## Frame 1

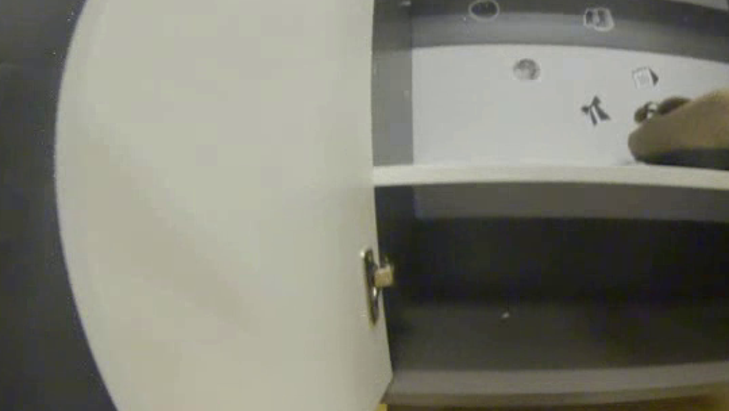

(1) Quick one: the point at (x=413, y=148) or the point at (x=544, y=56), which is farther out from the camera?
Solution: point at (x=413, y=148)
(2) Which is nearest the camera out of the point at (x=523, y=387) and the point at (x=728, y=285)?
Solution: point at (x=523, y=387)
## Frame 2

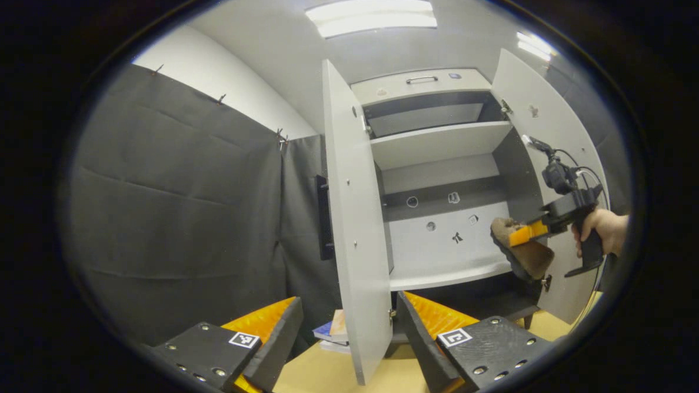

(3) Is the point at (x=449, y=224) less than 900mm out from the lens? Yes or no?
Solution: Yes
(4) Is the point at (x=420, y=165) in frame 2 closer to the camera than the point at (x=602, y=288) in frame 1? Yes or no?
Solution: No
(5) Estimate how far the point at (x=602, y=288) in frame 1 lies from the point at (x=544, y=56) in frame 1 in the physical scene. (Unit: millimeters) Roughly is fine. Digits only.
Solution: 393
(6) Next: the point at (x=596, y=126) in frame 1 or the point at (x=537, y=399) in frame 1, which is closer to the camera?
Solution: point at (x=537, y=399) in frame 1
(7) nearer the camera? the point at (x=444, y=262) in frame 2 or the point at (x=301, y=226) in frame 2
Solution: point at (x=444, y=262) in frame 2
